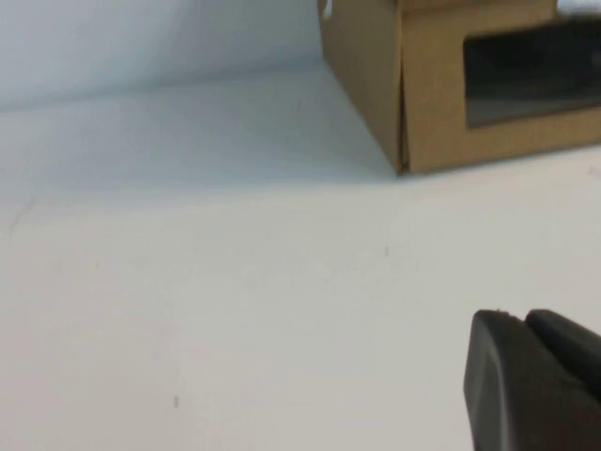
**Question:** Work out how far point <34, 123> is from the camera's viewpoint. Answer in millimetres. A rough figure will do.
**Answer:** 630 mm

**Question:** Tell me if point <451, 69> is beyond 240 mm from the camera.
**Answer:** yes

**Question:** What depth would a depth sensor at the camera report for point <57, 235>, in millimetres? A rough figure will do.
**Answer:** 433 mm

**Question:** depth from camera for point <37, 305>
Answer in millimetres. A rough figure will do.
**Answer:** 366 mm

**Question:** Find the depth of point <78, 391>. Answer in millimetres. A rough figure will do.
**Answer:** 303 mm

